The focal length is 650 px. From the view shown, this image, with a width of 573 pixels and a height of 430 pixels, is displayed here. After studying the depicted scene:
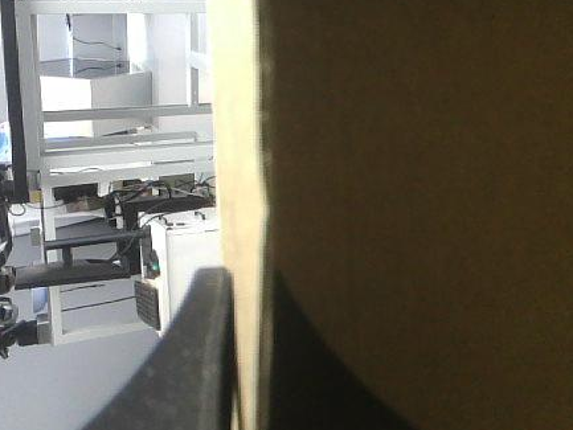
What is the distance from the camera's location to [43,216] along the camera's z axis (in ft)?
7.767

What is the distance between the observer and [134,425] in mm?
72

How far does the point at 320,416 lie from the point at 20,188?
2.277 m

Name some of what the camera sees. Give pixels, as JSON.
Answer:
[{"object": "box", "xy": [450, 122]}]

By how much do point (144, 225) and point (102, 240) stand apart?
0.158 metres

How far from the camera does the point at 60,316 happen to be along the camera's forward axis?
8.396ft

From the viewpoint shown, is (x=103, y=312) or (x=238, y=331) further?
(x=103, y=312)

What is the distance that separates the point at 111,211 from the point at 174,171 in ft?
1.283

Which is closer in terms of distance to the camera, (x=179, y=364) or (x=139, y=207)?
(x=179, y=364)

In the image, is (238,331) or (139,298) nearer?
(238,331)

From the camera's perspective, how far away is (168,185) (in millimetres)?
2800

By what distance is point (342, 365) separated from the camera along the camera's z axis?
8.6 centimetres

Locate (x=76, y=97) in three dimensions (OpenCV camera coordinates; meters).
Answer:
(-1.205, -0.671, 3.632)

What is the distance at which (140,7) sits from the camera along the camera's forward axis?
227.4 centimetres

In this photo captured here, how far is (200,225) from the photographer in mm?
2270

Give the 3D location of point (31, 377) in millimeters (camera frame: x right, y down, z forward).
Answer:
(-1297, 823, 3363)

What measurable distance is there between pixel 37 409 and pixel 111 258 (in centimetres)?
115.5

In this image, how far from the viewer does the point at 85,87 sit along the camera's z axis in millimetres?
3619
